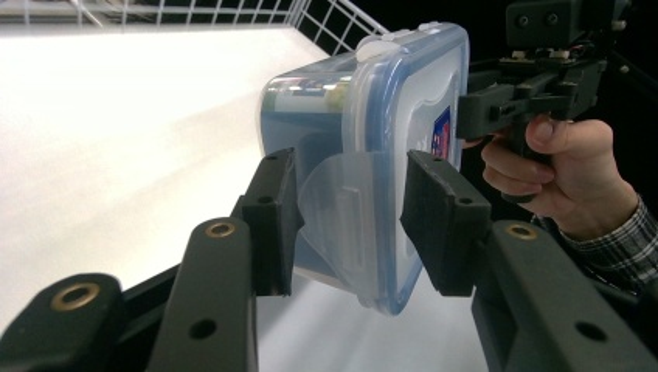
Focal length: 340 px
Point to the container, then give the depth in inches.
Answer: (365,140), 4.7 inches
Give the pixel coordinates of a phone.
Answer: can't see any phone
